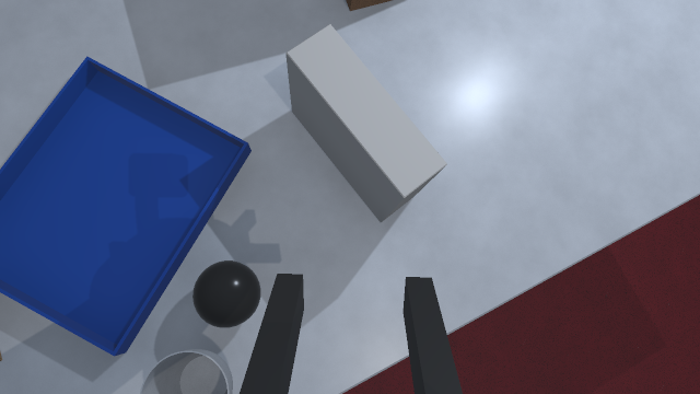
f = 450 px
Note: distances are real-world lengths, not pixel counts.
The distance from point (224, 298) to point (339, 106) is 17.7 cm.
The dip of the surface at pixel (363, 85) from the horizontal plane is 0°.
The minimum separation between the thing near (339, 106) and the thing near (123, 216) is 5.7 cm.
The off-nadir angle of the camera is 13°.
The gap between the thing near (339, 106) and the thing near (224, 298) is 12.3 cm.
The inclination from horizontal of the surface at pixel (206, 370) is 0°.
